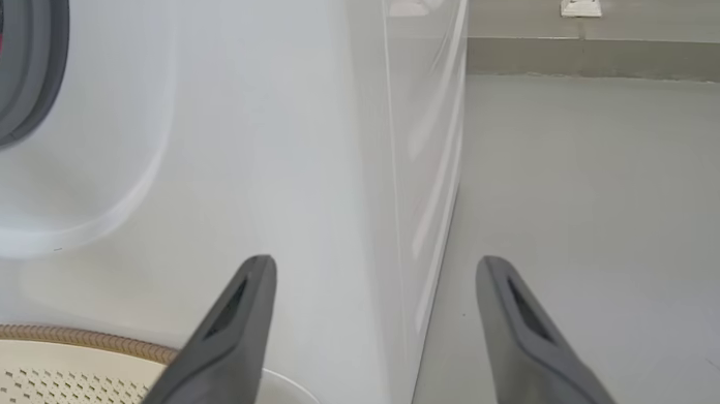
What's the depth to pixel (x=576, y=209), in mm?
689 millimetres
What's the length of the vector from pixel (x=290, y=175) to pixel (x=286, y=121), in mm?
29 millimetres
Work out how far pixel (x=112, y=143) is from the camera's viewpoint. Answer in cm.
28.8 centimetres
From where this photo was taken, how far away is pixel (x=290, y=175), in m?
0.245 metres
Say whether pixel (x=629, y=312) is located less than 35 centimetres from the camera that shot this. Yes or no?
no
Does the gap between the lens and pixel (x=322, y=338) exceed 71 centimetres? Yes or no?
no
